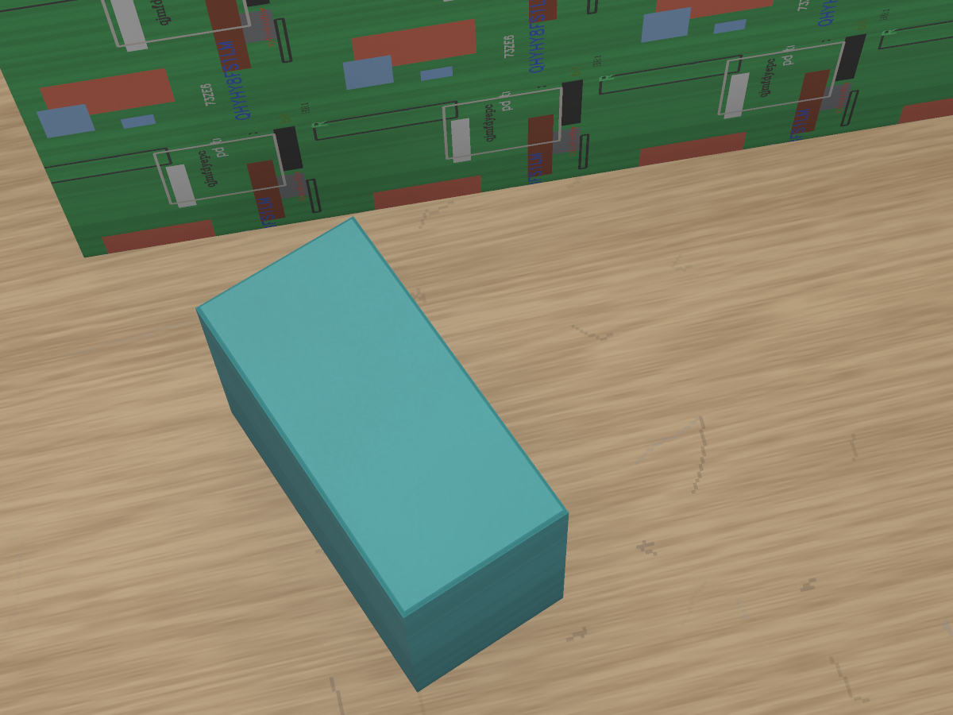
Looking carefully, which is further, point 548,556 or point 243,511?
point 243,511

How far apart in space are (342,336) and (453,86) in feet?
0.210

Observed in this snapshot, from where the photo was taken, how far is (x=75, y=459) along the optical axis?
418 millimetres

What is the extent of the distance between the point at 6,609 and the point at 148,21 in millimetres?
129

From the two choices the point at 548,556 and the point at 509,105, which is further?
the point at 509,105

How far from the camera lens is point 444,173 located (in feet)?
1.417

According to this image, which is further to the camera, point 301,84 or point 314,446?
point 301,84

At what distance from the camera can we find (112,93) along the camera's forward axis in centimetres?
38.1

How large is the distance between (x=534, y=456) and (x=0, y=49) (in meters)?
0.140

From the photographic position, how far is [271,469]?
41.2 centimetres

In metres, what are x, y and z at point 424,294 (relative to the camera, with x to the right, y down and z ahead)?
(-0.012, -0.014, 0.433)

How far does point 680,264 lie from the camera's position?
0.435 m

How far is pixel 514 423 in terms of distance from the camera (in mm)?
420

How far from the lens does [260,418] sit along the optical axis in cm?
37.7

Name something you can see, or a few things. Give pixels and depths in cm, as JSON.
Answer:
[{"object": "box", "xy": [388, 451], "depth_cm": 36.0}]

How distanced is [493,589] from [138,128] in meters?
0.119

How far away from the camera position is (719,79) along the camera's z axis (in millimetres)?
416

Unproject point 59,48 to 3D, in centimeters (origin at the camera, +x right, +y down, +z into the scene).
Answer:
(-7.9, -5.8, 36.5)
